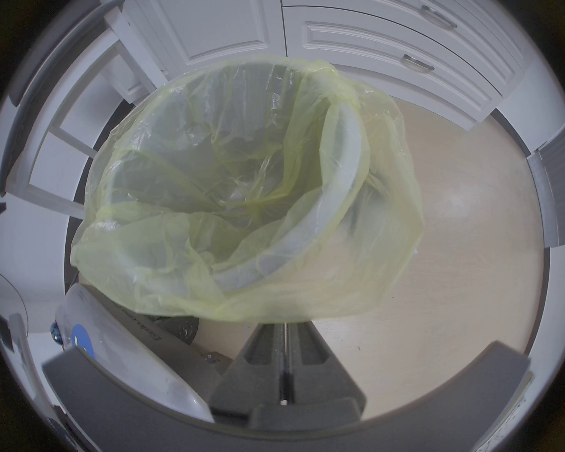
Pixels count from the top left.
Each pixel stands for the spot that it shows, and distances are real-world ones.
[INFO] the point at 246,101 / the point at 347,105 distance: 98 mm.
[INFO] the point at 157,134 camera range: 116 mm.
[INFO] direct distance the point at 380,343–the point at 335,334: 114 mm.
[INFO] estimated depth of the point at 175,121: 119 mm.
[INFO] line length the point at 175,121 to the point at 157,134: 23 mm.
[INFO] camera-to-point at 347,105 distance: 75 mm.
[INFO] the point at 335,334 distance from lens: 265 mm.
